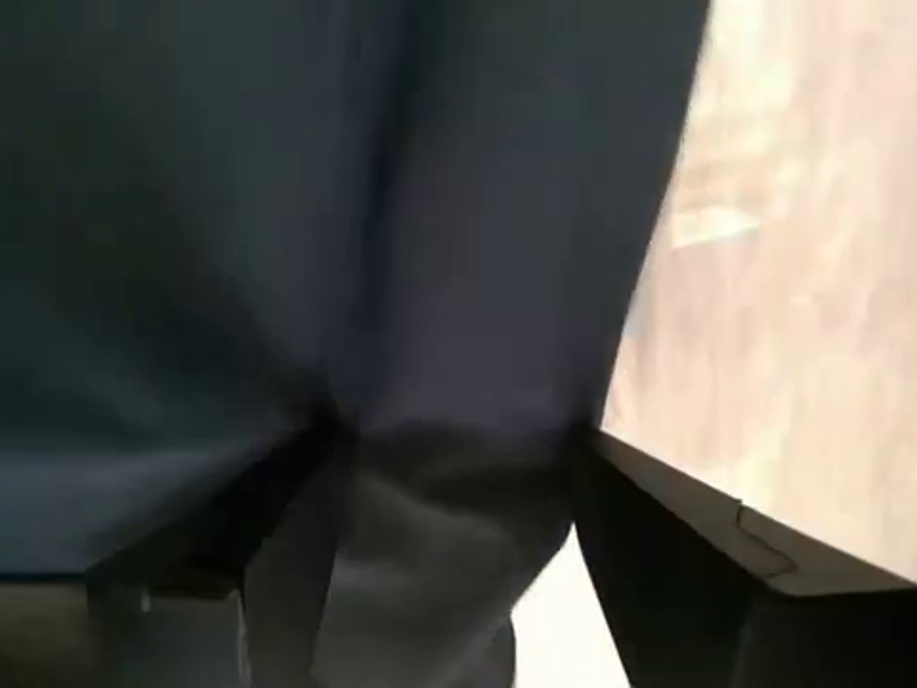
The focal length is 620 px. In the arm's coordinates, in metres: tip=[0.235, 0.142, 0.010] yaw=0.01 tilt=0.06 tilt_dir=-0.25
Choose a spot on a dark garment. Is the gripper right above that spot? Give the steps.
Dark garment: pixel (169, 220)
Where the gripper would land: (449, 434)
Error right in the image ≈ -0.046 m
Error up in the image ≈ 0.039 m
Image right, in the arm's axes = (cos(yaw), sin(yaw)) = (cos(0.01), sin(0.01)) = (1.000, 0.010)
Image up, in the arm's axes = (-sin(yaw), cos(yaw)) = (-0.010, 1.000)
Move = error right × image right + error up × image up = -0.046 × (1.000, 0.010) + 0.039 × (-0.010, 1.000) = (-0.046, 0.039) m
Target = tip + move = (0.235, 0.142) + (-0.046, 0.039) = (0.189, 0.181) m
Length of the move = √((-0.046)² + 0.039²) = 0.060 m
Lined up (within 0.02 m)? 0.060 ≥ 0.02, so no
